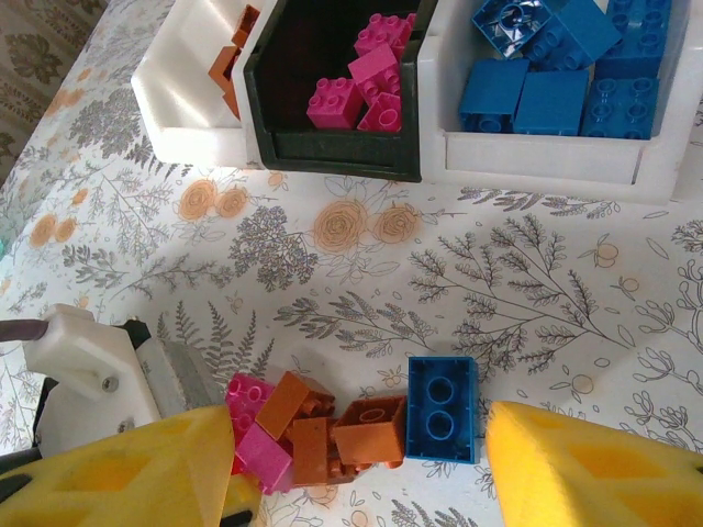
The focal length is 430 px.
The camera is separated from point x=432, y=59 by 21 cm.
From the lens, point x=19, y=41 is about 60 cm away.
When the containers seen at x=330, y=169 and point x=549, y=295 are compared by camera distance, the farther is the containers seen at x=330, y=169.
